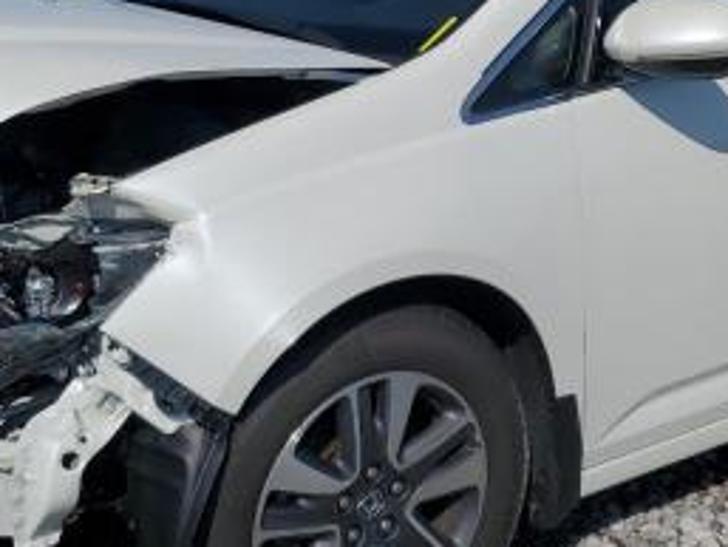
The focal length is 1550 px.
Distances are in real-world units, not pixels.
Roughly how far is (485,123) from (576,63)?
11.4 inches

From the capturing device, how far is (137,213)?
9.31 feet

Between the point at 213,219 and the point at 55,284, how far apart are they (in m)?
0.35

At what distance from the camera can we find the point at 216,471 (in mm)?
2779

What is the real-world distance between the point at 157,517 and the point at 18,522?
0.79ft

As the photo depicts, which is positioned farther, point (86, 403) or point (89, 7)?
point (89, 7)

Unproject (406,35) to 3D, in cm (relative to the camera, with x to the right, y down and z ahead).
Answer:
(9, -51, 328)

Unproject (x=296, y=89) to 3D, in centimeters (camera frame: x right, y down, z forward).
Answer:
(-14, -37, 311)

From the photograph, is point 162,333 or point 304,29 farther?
point 304,29

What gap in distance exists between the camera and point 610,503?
4.02 meters

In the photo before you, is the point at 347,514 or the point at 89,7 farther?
the point at 89,7

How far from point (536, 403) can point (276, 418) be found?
2.22ft

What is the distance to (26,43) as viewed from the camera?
318 centimetres

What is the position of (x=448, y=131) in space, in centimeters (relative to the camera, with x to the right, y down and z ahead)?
(17, -28, 306)

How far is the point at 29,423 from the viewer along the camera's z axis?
2781 millimetres

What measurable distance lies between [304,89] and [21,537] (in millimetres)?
1014

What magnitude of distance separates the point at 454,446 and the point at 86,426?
30.5 inches

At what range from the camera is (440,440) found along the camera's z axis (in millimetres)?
3111

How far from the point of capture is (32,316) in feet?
9.53

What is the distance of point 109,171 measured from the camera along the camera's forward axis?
10.3ft

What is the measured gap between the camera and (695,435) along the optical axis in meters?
3.62
